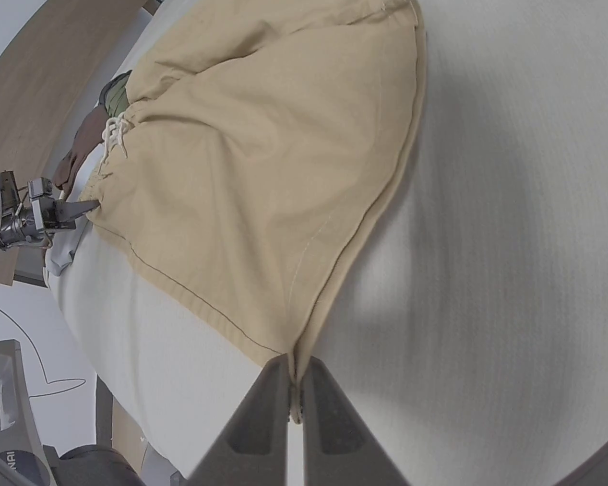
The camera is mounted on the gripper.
### Which one's further back, the spot at (436, 228) or the spot at (292, 130)?
the spot at (292, 130)

### I want to know how far the spot at (387, 122) is from the camera.
11.0 centimeters

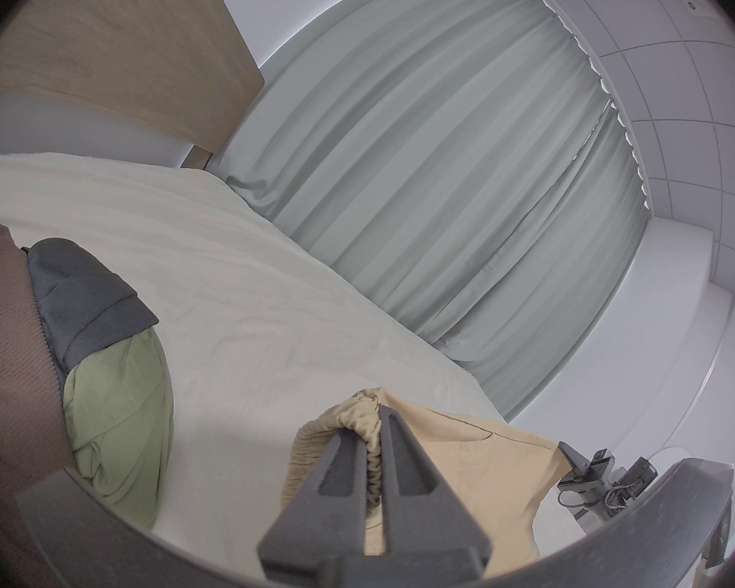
### Which one's further back, the spot at (407, 219) or the spot at (177, 265)?
the spot at (407, 219)

### I want to know how far the spot at (244, 408) is from the camera.
20.3 centimeters

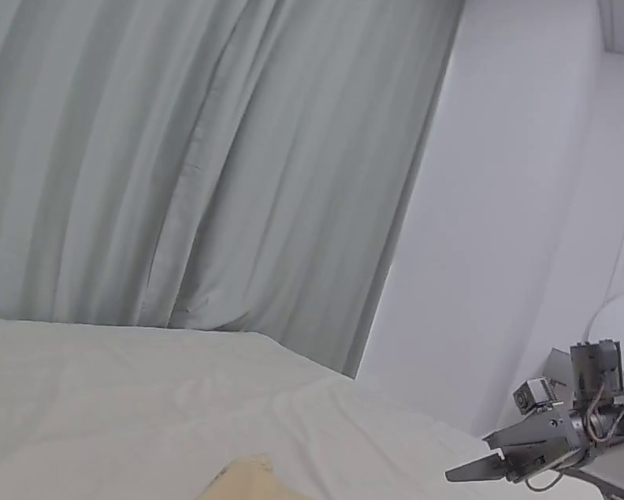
### I want to know how far the spot at (502, 239) is from the camera.
212.9 centimeters

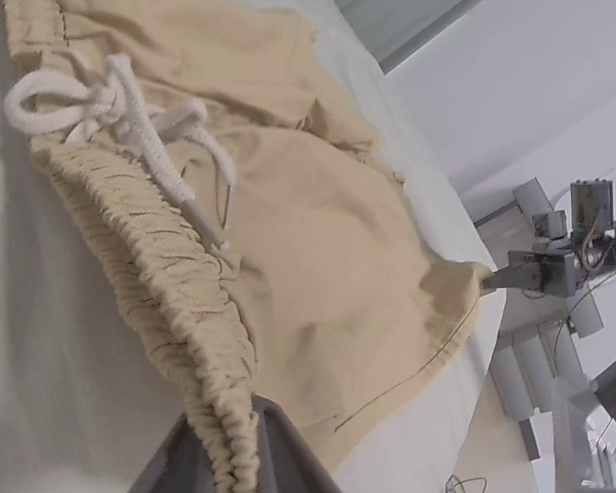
### I want to know how far the spot at (115, 451) is from the camera.
10.5 centimeters

